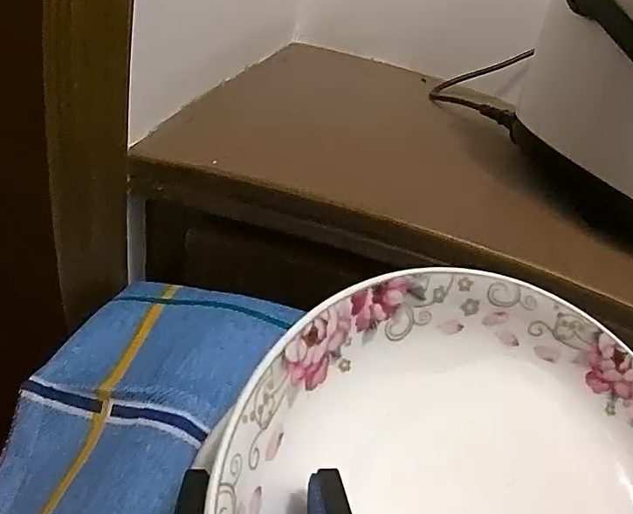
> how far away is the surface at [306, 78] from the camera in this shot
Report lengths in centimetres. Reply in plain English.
The surface at [306, 78] lies at roughly 48.4 centimetres from the camera.
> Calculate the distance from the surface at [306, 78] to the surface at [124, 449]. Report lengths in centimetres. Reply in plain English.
Measured in 3D, the distance from the surface at [306, 78] to the surface at [124, 449] is 38.8 centimetres.
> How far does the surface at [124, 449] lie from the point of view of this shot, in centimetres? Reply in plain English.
Relative to the camera, the surface at [124, 449] sits at a depth of 18.6 centimetres.
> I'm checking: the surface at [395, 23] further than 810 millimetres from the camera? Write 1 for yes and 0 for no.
0
